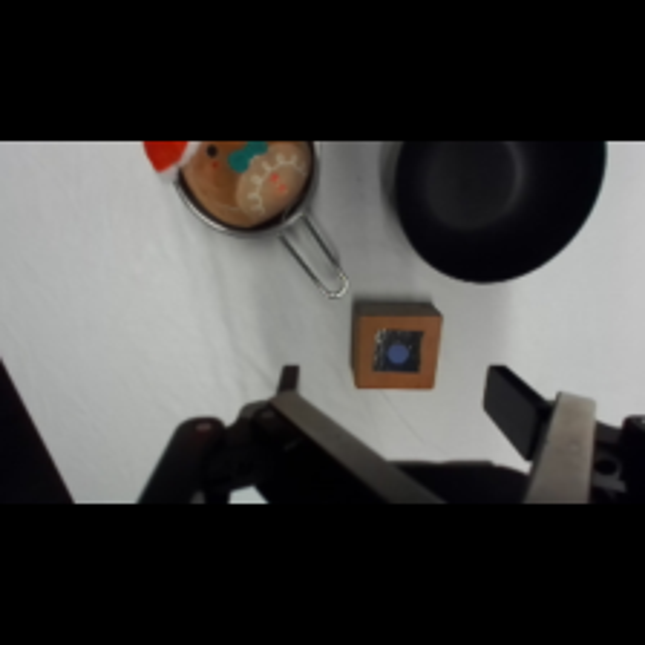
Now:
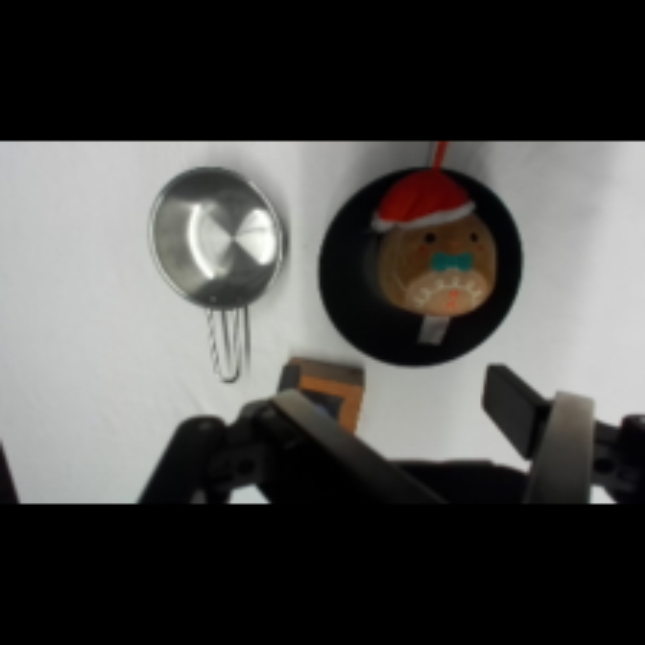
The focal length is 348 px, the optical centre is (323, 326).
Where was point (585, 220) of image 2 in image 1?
out of view
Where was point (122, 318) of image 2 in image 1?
[168, 293]
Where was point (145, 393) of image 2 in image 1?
[203, 370]
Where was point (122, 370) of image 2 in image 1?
[175, 350]
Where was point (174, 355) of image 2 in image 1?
[230, 324]
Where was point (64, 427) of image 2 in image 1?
[120, 424]
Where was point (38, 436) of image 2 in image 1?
[92, 439]
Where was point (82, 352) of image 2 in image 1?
[128, 339]
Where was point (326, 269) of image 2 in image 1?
[400, 192]
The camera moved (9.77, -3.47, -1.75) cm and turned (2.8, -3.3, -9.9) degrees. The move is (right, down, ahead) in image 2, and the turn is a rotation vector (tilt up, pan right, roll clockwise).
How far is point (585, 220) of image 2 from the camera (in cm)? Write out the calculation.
In image 1: out of view, so can't triangulate
Estimated depth ≈ 32.8 cm
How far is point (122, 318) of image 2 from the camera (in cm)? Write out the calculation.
In image 1: (168, 293)
Lens distortion: small
With the camera's turn undone = (168, 293) rotated by (-2.8, 3.3, 9.9) degrees = (198, 287)
Disparity in x = 198 − 122 = 76 px
Pixels from centre = 198 − 323 = -125 px
Depth = (focal length × move right − pixels from centre × move ahead) / disparity = (348 × 9.77 − (-125) × (-1.75)) / 76 = (3399.96 − 218.75) / 76 = 3181.21 / 76 = 41.9 cm
